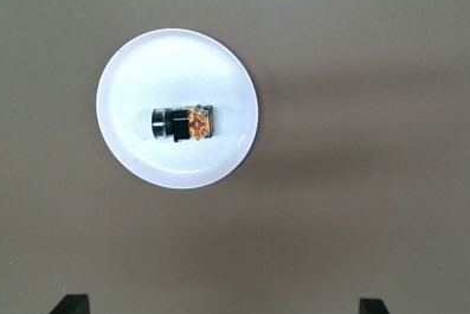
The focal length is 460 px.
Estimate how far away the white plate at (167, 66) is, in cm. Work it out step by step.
Actual size ≈ 18.2 cm
Edges: (97, 108), (257, 108)
Size in pixels = 257 - 97 = 160 px
Depth = focal length × actual size / size in pixels = 460 × 18.2 / 160 = 52.3 cm
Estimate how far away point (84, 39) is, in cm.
51.5
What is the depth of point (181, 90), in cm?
51.6
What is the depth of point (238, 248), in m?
0.569
